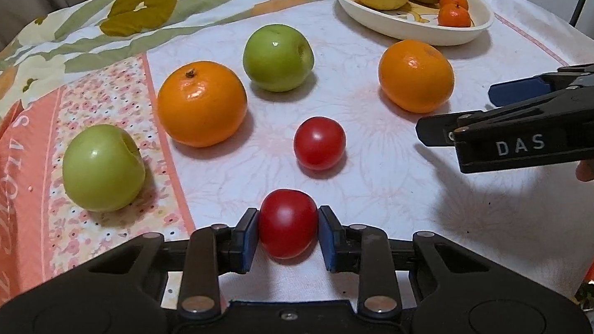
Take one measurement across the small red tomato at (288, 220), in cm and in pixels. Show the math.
Physical size ≈ 3.4 cm
Opposite edges: (288, 189), (288, 259)
Size in the image = 259 - 189 = 70 px
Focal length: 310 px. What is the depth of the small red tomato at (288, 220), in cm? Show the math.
Depth = focal length * physical size / size in the image = 310 * 3.4 / 70 = 15.1 cm
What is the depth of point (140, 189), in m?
0.187
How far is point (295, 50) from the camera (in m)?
0.218
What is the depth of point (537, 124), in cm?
8.7
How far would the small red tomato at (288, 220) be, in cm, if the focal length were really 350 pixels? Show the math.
Depth = focal length * physical size / size in the image = 350 * 3.4 / 70 = 17.0 cm
